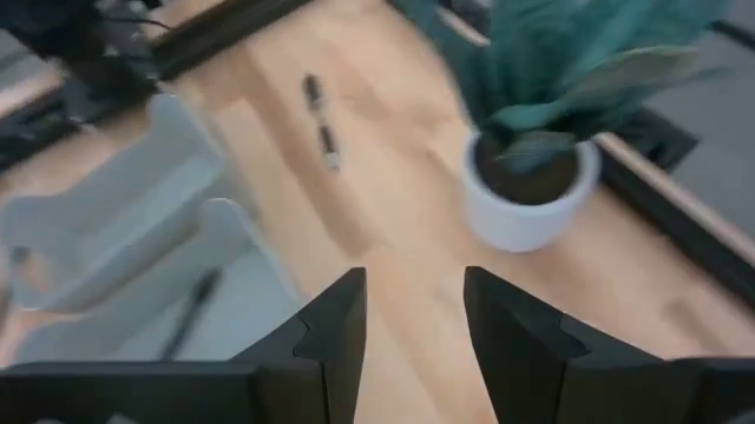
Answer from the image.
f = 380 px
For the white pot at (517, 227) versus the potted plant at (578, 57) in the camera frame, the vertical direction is down.
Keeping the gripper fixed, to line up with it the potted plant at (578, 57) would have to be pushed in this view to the left.
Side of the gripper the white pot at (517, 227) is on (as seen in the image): right
